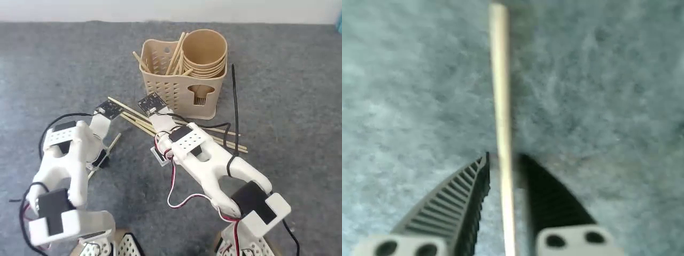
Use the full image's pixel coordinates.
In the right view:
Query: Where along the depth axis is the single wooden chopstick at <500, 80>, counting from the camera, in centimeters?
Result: Close to 11.6 cm.
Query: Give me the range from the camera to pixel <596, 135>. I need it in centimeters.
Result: 12.9 cm.
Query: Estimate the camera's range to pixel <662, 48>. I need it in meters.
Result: About 0.107 m.
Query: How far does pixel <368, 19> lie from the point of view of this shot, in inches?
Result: 4.2 in, roughly.
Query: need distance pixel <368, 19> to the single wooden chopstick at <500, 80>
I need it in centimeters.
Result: That's roughly 6.4 cm.
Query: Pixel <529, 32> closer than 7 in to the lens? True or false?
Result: true
